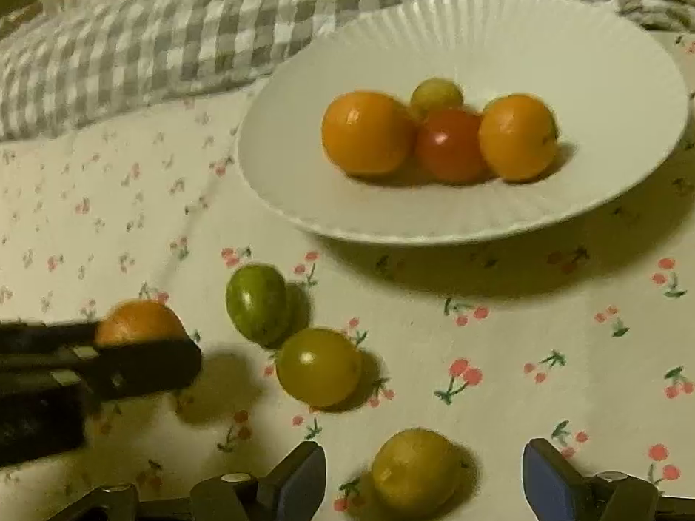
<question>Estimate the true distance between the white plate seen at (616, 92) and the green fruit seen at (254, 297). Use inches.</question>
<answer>7.5 inches</answer>
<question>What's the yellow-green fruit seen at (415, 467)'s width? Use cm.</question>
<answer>2.7 centimeters</answer>
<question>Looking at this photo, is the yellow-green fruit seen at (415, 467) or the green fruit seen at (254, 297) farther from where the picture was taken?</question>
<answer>The green fruit</answer>
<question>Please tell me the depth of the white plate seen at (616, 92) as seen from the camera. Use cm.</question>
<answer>24.1 centimeters</answer>
